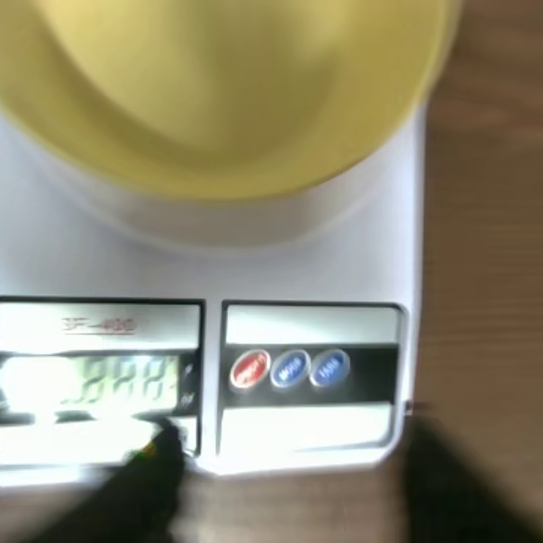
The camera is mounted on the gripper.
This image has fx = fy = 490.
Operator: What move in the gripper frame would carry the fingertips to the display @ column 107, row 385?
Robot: 6.1 cm left, 3.1 cm down, 5.6 cm forward.
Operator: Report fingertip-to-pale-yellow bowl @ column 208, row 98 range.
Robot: Approx. 10.3 cm.
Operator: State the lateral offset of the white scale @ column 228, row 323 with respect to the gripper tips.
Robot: 2.3 cm left.
